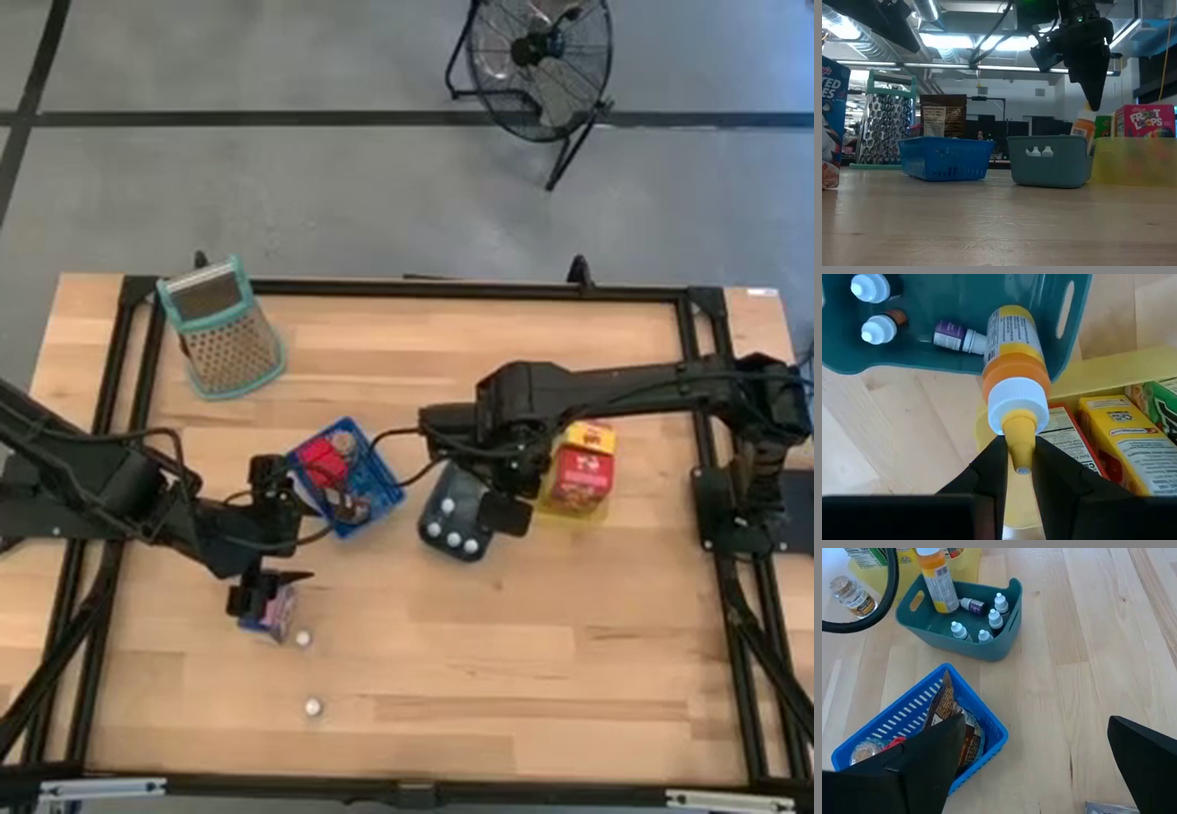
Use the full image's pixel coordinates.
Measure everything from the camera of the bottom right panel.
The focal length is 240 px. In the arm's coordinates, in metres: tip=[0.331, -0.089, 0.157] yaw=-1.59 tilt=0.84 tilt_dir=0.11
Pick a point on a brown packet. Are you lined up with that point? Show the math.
Brown packet: at (946, 708)
Spot straight below the gripper: (1047, 771)
Gap right in the image: about -0.080 m
Gap up in the image: about 0.042 m
Image right, in the arm's axes = (cos(yaw), sin(yaw)) = (cos(-1.59), sin(-1.59)) = (-0.019, -1.000)
Image up, in the arm's axes = (-sin(yaw), cos(yaw)) = (1.000, -0.019)
Move = gap right * image right + gap up * image up = -0.080 * (-0.019, -1.000) + 0.042 * (1.000, -0.019) = (0.044, 0.079) m
Goal = tip + move = (0.331, -0.089) + (0.044, 0.079) = (0.375, -0.010) m
Distance to move = sqrt(0.044^2 + 0.079^2) = 0.090 m
Lined up (within 0.02 m)? 0.090 >= 0.02, so no
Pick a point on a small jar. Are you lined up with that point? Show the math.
Small jar: at (851, 593)
Spot straight below the gripper: (1047, 771)
Gap right in the image: about -0.275 m
Gap up in the image: about 0.254 m
Image right, in the arm's axes = (cos(yaw), sin(yaw)) = (cos(-1.59), sin(-1.59)) = (-0.019, -1.000)
Image up, in the arm's axes = (-sin(yaw), cos(yaw)) = (1.000, -0.019)
Move = gap right * image right + gap up * image up = -0.275 * (-0.019, -1.000) + 0.254 * (1.000, -0.019) = (0.259, 0.270) m
Goal = tip + move = (0.331, -0.089) + (0.259, 0.270) = (0.590, 0.181) m
Distance to move = sqrt(0.259^2 + 0.270^2) = 0.374 m
Lined up (within 0.02 m)? 0.374 >= 0.02, so no
